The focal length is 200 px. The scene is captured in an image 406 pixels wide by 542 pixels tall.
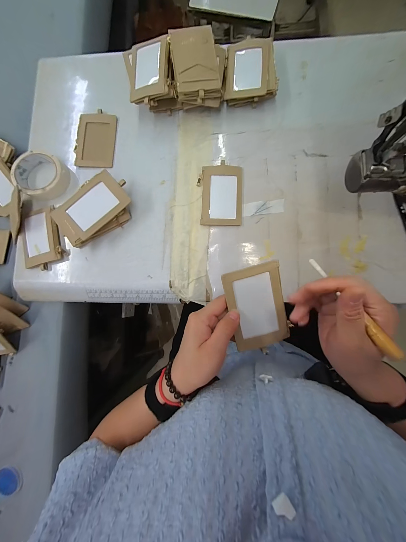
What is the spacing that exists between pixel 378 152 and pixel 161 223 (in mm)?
310

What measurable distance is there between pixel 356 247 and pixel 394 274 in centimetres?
7.4

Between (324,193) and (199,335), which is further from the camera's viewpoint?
(324,193)

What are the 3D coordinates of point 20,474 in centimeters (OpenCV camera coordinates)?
(-34.4, 38.3, 37.5)

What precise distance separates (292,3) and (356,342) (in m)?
1.881

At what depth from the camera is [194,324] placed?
23.3cm

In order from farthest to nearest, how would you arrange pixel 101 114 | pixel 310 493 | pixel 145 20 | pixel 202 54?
pixel 145 20 > pixel 101 114 > pixel 202 54 > pixel 310 493

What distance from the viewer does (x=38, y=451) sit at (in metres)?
0.380

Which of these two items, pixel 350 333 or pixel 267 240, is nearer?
pixel 350 333

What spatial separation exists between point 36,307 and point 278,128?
1.953 feet

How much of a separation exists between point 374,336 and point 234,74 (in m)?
0.457

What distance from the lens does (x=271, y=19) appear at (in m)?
0.695

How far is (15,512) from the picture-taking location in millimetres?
369

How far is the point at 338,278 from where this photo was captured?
0.624 feet

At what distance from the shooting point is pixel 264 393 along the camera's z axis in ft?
0.754

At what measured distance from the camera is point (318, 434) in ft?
0.631

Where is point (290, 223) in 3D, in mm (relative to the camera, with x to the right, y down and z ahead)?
(157, -86, 357)

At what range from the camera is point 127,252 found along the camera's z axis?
0.370 m

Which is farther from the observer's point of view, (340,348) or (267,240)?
(267,240)

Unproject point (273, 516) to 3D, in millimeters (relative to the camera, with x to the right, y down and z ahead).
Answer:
(55, 191, 155)

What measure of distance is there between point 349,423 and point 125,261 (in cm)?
37.6

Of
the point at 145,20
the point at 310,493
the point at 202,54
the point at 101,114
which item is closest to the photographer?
the point at 310,493

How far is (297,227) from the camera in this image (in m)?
0.355
